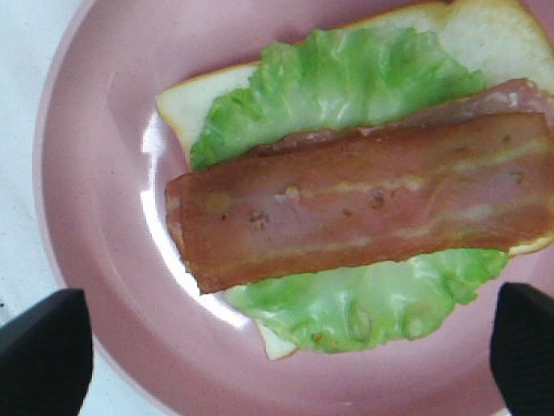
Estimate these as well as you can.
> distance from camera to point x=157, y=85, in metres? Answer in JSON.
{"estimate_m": 0.207}
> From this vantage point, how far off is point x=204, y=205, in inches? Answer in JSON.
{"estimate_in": 7.3}
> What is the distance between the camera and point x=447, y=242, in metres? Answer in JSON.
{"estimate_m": 0.183}
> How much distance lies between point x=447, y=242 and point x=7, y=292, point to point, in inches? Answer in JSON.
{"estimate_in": 7.1}
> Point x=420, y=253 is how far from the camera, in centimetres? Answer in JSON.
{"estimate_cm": 18.6}
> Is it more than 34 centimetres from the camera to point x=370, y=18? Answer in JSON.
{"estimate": false}
